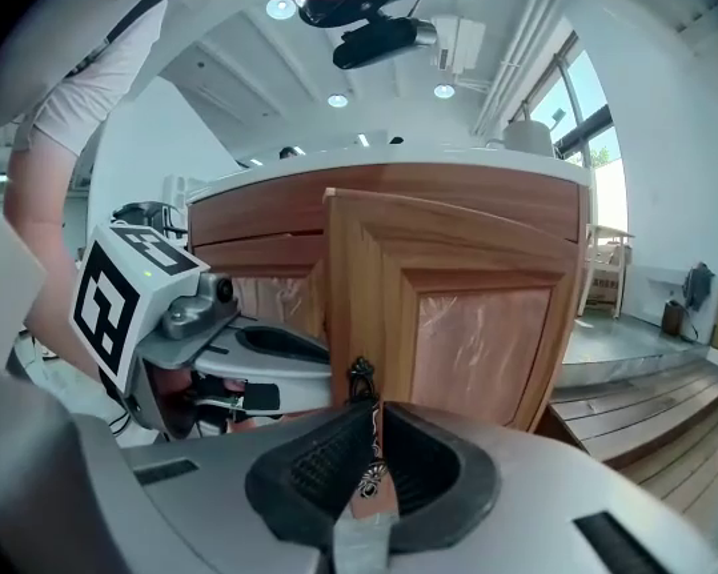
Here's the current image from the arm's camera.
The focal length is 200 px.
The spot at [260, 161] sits eight hundred centimetres from the camera.
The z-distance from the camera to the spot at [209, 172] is three hundred forty-two centimetres.
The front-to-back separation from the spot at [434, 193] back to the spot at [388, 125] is five hundred eighty-five centimetres.
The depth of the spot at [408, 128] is five hundred ninety-three centimetres.
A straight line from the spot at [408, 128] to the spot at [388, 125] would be seventy-one centimetres long.
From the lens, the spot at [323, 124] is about six hundred sixty-one centimetres away.
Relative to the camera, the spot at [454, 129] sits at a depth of five hundred fifty-one centimetres.
